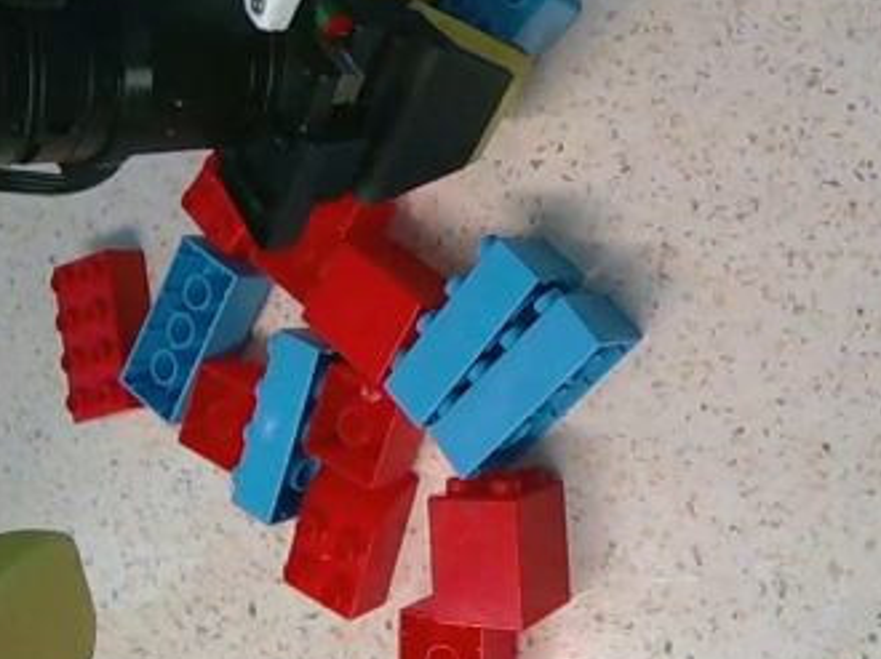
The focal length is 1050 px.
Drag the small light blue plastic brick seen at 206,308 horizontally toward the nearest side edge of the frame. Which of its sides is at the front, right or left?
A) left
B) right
A) left
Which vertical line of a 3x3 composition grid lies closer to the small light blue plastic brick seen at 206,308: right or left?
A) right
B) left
B) left
